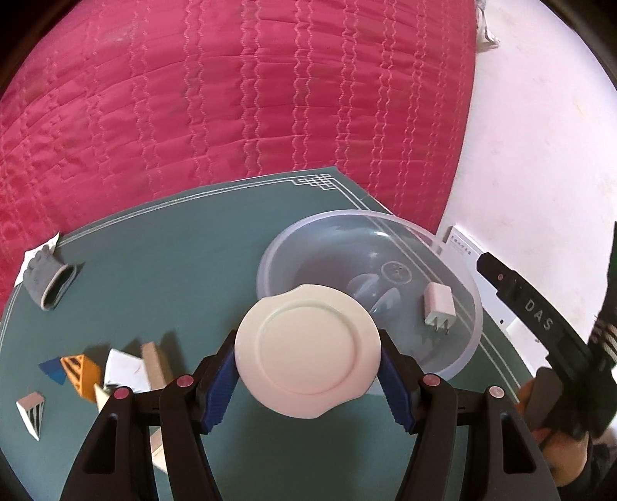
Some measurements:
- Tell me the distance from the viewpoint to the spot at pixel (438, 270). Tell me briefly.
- The distance between the lens and the spot at pixel (438, 270) is 262 mm.
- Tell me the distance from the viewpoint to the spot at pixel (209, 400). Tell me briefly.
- The distance between the lens and the spot at pixel (209, 400) is 67 mm.
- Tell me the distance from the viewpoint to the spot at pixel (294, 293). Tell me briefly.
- The distance between the lens and the spot at pixel (294, 293) is 111 mm.
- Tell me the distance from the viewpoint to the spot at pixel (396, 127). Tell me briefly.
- The distance between the lens and the spot at pixel (396, 127) is 473 mm.
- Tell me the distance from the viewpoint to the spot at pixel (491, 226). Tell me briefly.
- The distance between the lens and the spot at pixel (491, 226) is 613 mm.
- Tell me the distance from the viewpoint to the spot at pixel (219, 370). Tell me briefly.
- The distance between the lens and the spot at pixel (219, 370) is 81 mm.
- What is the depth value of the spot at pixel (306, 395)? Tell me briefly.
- The distance between the lens and the spot at pixel (306, 395) is 88 mm.
